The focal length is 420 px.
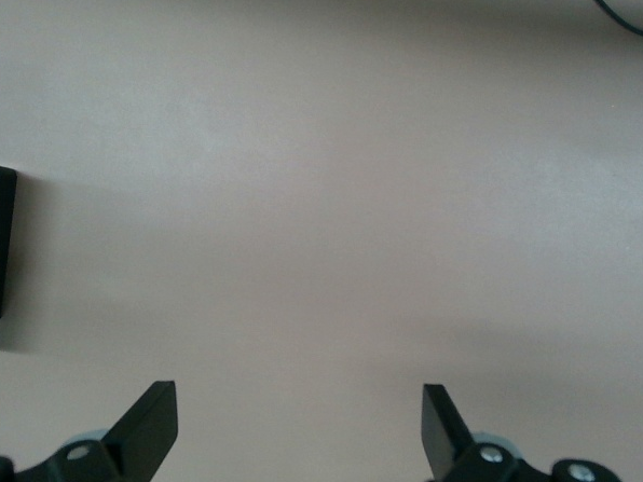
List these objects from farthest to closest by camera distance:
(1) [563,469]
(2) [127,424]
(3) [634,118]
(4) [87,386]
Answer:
(4) [87,386] → (3) [634,118] → (2) [127,424] → (1) [563,469]

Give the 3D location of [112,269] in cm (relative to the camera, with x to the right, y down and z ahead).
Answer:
(-29.4, 4.0, 59.2)

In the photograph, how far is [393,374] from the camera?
0.585 m

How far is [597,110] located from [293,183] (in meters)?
0.419

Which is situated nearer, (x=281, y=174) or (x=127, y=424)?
(x=127, y=424)

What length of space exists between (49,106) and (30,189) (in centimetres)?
11.8

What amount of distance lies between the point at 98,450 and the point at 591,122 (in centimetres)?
64.4

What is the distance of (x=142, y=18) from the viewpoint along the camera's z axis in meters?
0.565

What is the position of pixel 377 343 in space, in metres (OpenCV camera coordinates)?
(0.078, 0.144, 0.583)

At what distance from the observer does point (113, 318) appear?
597 millimetres

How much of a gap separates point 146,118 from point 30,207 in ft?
0.684

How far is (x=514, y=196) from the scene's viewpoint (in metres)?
0.560

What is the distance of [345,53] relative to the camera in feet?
1.825

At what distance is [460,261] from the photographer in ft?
1.868

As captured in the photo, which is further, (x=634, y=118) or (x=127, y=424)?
(x=634, y=118)

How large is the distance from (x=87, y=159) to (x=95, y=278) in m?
0.168

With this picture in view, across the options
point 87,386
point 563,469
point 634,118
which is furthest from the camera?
point 87,386

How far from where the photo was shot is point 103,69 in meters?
0.573

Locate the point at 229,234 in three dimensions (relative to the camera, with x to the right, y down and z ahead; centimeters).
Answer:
(-12.7, -0.9, 58.1)

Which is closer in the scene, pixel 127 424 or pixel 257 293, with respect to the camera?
pixel 127 424

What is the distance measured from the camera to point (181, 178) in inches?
22.78

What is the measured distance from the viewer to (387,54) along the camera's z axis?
55.4 cm

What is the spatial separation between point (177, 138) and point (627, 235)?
0.630 m
